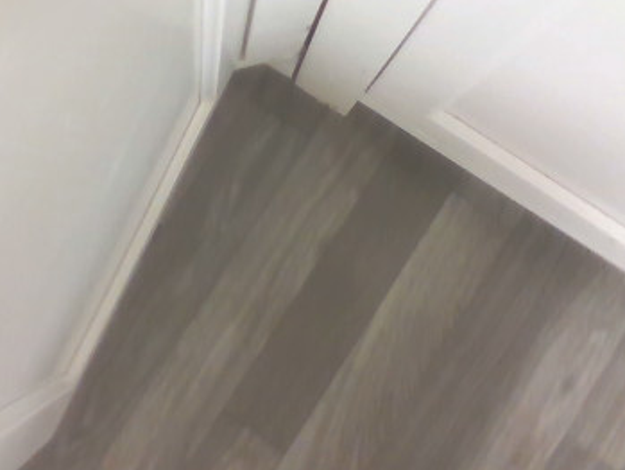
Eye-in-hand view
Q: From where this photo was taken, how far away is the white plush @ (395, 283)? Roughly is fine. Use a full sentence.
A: I don't see any white plush in this image.
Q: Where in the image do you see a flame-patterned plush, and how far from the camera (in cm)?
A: I can't answer that: there isn't a flame-patterned plush in the photo.
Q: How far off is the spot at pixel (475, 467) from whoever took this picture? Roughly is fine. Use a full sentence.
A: By my estimate, the spot at pixel (475, 467) is 94 centimetres from the camera.
